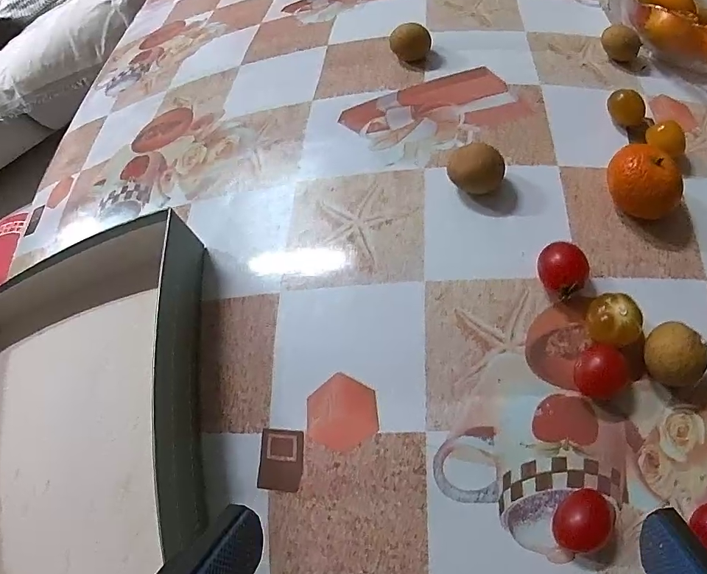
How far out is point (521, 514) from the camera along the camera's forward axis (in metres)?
0.14

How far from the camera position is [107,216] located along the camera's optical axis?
10.72 inches

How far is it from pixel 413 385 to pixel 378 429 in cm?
2.2

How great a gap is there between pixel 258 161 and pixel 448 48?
13.6 cm

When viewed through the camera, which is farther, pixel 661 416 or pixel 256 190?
pixel 256 190

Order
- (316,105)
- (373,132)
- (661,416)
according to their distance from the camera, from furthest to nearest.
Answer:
(316,105) > (373,132) > (661,416)

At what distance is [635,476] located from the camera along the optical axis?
13.7 cm

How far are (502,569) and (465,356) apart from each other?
0.09 m

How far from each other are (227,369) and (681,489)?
0.20m

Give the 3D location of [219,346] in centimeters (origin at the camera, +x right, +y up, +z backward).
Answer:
(-6.4, -2.5, -20.6)

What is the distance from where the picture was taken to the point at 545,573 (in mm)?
132

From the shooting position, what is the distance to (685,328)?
0.446ft

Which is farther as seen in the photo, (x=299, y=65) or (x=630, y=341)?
(x=299, y=65)

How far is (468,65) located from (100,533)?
0.33 metres

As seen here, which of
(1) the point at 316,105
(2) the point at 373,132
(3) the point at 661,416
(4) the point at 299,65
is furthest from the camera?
(4) the point at 299,65

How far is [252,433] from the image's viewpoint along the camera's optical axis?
0.18 metres

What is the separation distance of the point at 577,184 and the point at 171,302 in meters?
0.19

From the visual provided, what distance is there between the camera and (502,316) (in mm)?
178

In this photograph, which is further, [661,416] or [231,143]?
[231,143]

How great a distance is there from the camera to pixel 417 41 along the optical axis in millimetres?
246

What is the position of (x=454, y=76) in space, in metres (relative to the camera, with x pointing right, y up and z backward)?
(0.053, 0.128, -0.247)

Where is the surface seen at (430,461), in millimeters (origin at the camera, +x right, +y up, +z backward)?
(28, -66, -161)

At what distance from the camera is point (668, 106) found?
0.686 feet
